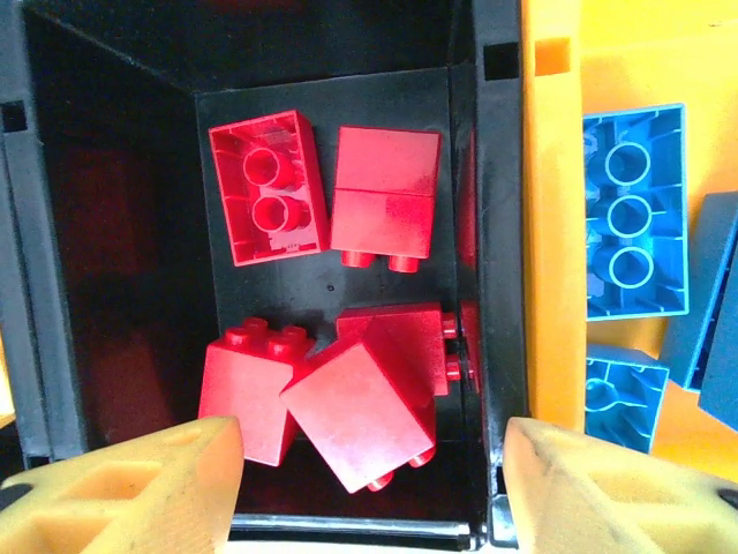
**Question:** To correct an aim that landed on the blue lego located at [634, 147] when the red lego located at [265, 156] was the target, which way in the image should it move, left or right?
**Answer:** Left.

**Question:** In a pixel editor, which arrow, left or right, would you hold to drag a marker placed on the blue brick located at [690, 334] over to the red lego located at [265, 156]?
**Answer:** Left.

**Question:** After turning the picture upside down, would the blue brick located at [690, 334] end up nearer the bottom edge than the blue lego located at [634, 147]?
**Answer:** No.

